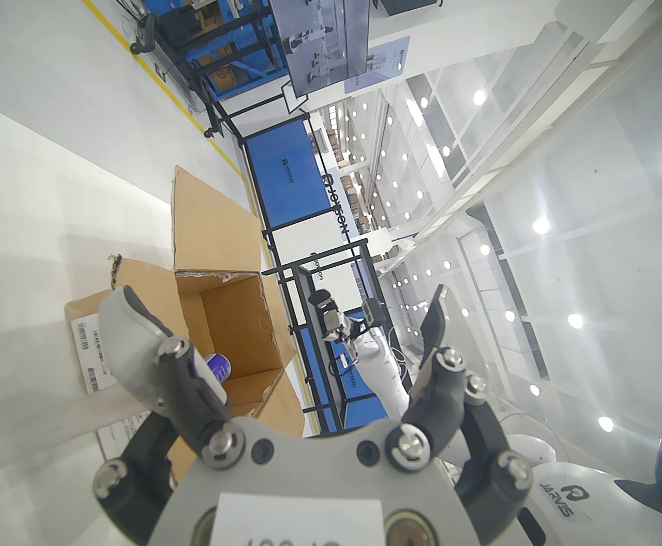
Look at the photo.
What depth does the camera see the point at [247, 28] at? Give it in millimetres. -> 2183 millimetres
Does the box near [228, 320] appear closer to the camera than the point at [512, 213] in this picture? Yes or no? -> yes
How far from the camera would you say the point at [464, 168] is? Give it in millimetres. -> 4379 millimetres
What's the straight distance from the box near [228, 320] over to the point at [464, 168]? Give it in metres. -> 5.207 metres
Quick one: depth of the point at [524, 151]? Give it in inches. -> 150.8 inches
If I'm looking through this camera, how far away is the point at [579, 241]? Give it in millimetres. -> 3440 millimetres
